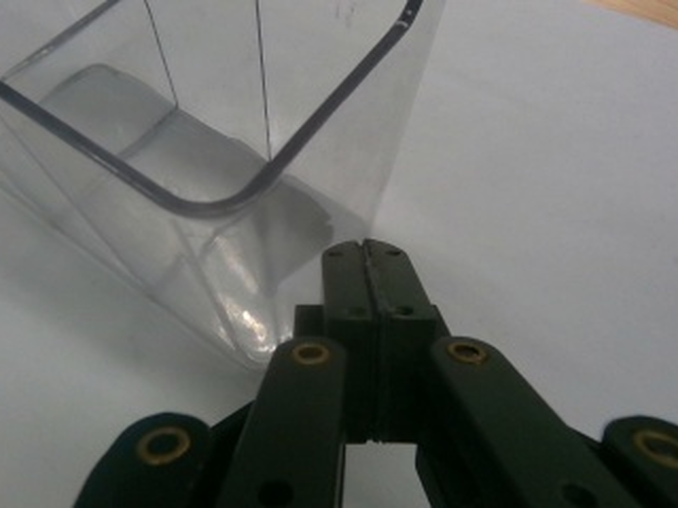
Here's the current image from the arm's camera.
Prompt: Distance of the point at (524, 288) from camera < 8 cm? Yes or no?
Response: no

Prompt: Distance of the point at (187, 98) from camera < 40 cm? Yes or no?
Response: yes

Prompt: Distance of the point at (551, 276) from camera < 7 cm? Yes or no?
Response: no

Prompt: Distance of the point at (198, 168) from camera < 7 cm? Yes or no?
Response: no

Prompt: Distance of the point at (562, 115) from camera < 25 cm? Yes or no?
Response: yes

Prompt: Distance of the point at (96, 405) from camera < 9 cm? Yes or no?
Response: no

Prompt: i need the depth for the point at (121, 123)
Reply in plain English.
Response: Close to 16.7 cm.

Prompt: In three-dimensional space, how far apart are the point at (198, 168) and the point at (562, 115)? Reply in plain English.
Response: That's roughly 13.8 cm.

